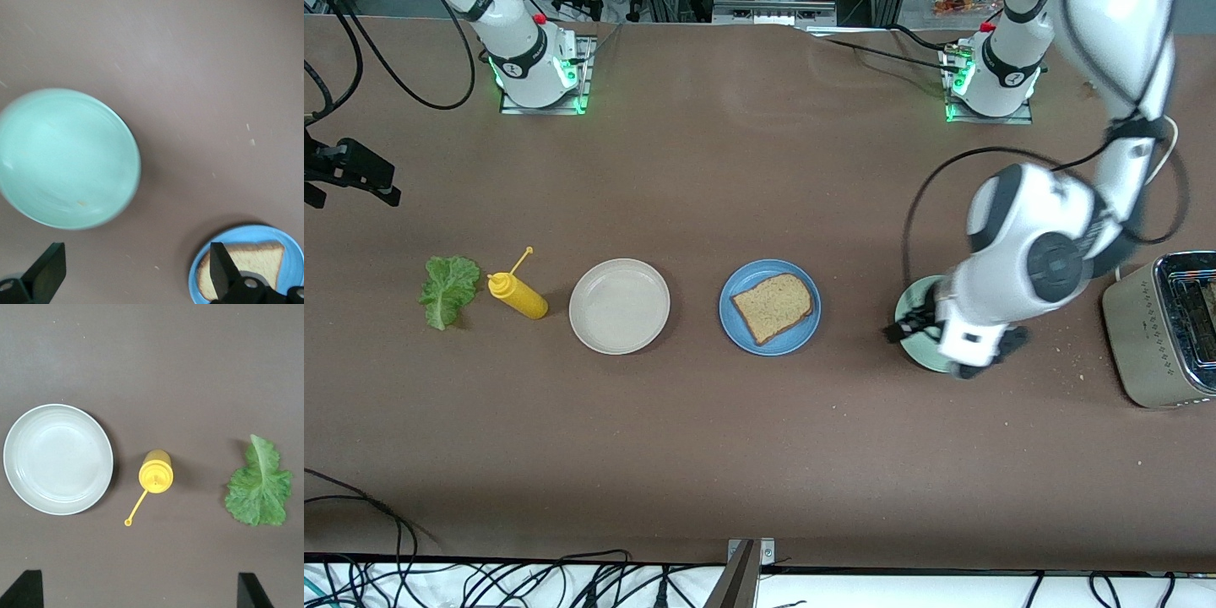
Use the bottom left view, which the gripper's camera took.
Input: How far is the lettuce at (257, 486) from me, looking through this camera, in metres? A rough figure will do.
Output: roughly 0.58 m
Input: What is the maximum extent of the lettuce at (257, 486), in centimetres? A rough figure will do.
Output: roughly 16 cm
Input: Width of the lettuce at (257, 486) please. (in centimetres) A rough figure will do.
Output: roughly 11 cm
